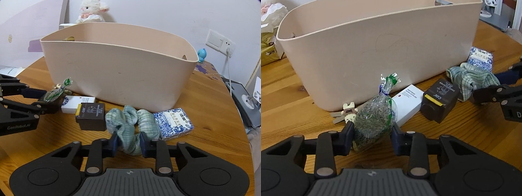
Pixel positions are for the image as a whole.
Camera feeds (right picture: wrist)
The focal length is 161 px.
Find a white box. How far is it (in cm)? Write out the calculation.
Location: (407, 101)
Opposite edges: (398, 93), (415, 113)
Apparent span = √((415 − 398)² + (113 − 93)²) = 26 px
Physical span ≈ 3.4 cm
Depth = focal length × physical span ÷ apparent span = 161 × 3.4 ÷ 26 = 21.1 cm
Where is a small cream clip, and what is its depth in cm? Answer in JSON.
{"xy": [349, 112], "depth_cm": 19.3}
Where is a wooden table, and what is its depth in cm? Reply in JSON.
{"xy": [271, 92], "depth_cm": 26.7}
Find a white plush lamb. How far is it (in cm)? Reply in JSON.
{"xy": [265, 2], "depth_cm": 34.9}
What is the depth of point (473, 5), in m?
0.160
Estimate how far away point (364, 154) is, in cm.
16.5
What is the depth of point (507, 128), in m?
0.151
